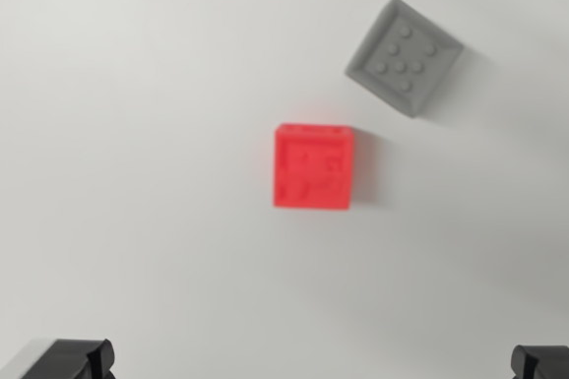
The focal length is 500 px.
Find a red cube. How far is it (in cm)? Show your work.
Location: (313, 154)
Endpoints: (312, 208), (315, 126)
Apparent size = √((315 − 312)² + (208 − 126)²) = 82 px
Real size ≈ 5.8 cm
Distance from the camera = focal length × real size / apparent size = 500 × 5.8 / 82 = 35.4 cm
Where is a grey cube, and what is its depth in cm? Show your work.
Location: (406, 55)
Endpoints: (368, 34), (439, 81)
Apparent size = √((439 − 368)² + (81 − 34)²) = 85 px
Real size ≈ 5.6 cm
Distance from the camera = focal length × real size / apparent size = 500 × 5.6 / 85 = 32.9 cm
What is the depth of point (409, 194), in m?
0.402
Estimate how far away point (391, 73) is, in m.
0.330
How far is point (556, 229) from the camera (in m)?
0.410
